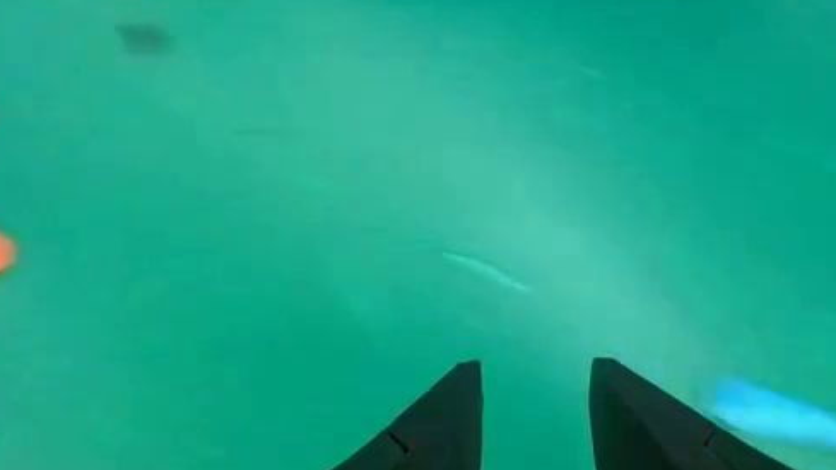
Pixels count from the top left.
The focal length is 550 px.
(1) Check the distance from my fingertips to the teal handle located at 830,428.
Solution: 170 millimeters.
